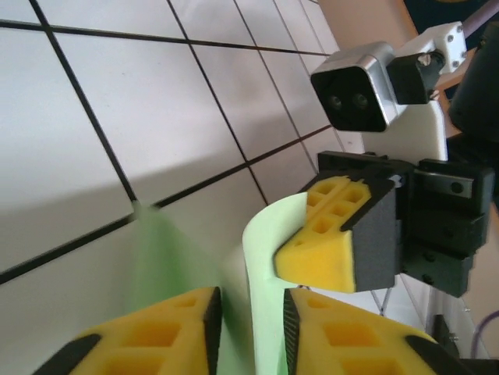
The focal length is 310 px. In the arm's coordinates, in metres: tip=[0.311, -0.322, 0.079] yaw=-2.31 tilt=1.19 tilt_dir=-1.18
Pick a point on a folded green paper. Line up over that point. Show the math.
Folded green paper: pixel (261, 235)
Going straight down, the gripper lands at: (135, 321)
Error right in the picture ≈ 0.031 m
Error up in the picture ≈ 0.036 m
Picture right, in the arm's axes = (cos(yaw), sin(yaw)) = (cos(-2.31), sin(-2.31)) = (-0.674, -0.739)
Picture up, in the arm's axes = (-sin(yaw), cos(yaw)) = (0.739, -0.674)
Move = error right × picture right + error up × picture up = 0.031 × (-0.674, -0.739) + 0.036 × (0.739, -0.674) = (0.006, -0.047) m
Goal = tip + move = (0.311, -0.322) + (0.006, -0.047) = (0.317, -0.369) m
Distance to move = √(0.006² + (-0.047)²) = 0.047 m
Lined up before the move (within 0.02 m)? 0.047 ≥ 0.02, so no
